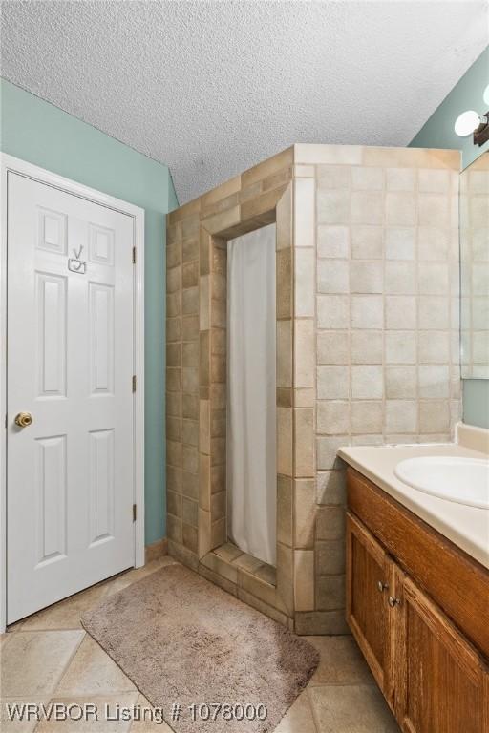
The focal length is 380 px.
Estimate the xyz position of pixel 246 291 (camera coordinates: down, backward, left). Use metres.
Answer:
(-0.41, -2.05, -0.01)

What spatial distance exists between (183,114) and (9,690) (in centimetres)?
260

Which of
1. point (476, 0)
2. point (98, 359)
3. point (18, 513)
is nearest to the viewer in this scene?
point (476, 0)

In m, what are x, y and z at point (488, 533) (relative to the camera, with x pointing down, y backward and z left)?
(0.34, -0.77, -0.50)

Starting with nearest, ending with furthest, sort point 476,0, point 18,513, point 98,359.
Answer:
point 476,0
point 18,513
point 98,359

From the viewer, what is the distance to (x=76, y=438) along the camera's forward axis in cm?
197

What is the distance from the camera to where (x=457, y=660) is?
2.61ft

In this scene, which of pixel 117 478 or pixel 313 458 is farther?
pixel 117 478

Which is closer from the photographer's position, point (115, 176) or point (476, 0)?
point (476, 0)

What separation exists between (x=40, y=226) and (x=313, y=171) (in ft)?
4.30

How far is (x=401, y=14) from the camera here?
1381 mm

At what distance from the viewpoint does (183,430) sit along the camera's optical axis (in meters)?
2.26

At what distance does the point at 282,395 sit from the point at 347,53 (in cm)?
145

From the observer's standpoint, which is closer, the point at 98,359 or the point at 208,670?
the point at 208,670

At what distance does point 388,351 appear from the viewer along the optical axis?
1.65 metres

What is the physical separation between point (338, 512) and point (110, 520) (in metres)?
1.28

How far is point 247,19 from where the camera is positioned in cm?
140

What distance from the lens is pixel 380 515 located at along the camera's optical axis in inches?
48.8

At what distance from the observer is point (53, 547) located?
6.15 feet

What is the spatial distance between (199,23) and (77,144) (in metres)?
0.91

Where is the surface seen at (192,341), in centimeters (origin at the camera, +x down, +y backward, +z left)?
(-15, -220, 30)

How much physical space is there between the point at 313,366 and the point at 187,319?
92 centimetres

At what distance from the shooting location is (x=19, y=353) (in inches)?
69.0
